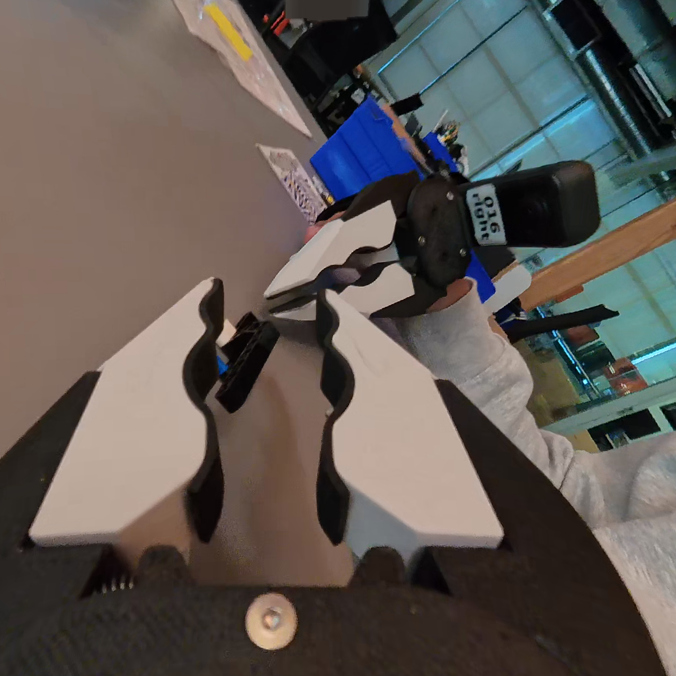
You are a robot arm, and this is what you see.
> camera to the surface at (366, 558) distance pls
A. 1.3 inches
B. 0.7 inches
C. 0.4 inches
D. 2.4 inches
D.
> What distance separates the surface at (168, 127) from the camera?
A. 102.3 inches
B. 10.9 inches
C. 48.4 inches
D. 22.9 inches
B.
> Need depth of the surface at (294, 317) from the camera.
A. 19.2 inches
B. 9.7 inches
B.
